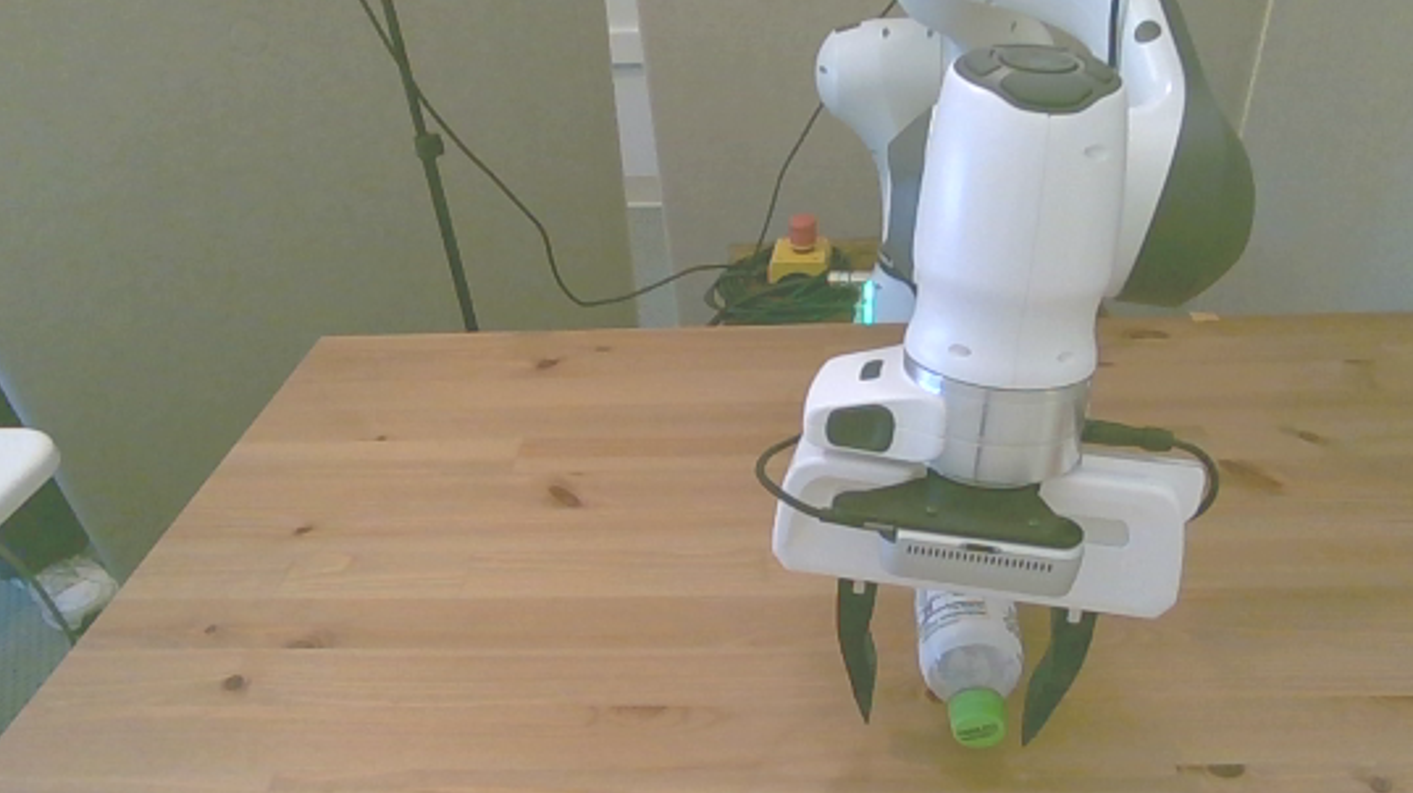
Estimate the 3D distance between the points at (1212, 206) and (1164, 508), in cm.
14.3
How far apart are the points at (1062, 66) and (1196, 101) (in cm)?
13.9
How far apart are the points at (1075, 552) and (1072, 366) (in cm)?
10.2
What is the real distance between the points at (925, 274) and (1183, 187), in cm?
14.0
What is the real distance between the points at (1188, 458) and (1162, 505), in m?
0.03
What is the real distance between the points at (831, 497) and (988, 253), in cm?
15.2
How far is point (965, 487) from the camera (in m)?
0.48
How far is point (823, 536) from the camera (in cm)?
51.6
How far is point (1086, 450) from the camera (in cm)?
48.6
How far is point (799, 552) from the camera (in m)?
0.52
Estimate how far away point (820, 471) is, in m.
0.50
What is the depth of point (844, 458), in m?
0.49
